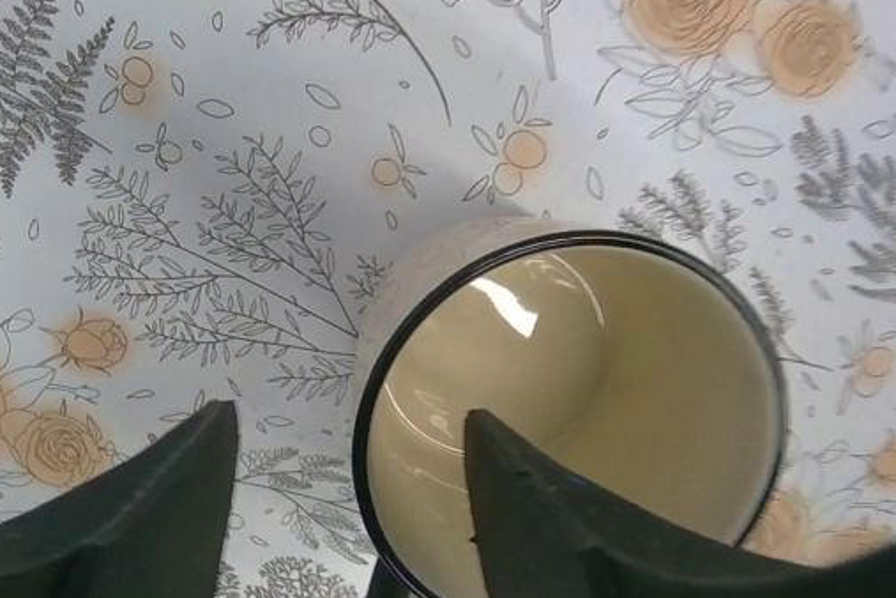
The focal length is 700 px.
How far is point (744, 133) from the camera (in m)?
0.209
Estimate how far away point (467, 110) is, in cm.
20.7
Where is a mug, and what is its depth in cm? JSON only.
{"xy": [614, 349], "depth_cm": 20.8}
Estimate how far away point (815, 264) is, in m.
0.219
